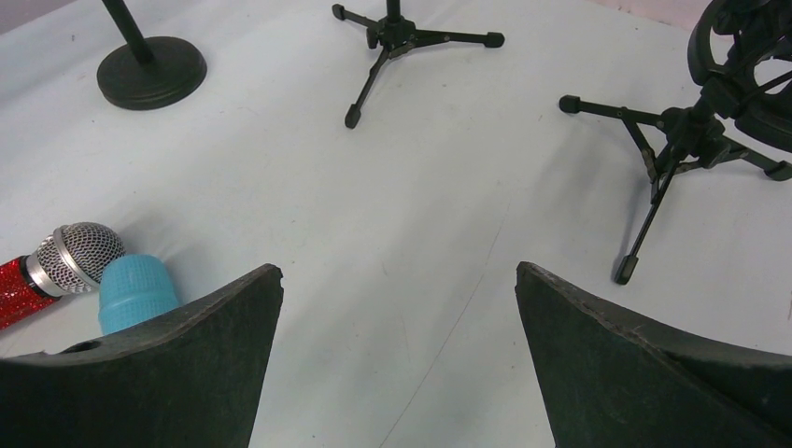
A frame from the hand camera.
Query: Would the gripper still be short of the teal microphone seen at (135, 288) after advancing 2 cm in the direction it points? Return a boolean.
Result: True
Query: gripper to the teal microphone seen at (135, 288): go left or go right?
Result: Left.
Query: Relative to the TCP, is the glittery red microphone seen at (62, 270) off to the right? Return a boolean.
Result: False
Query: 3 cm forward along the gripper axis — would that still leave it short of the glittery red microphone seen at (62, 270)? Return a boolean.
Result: True
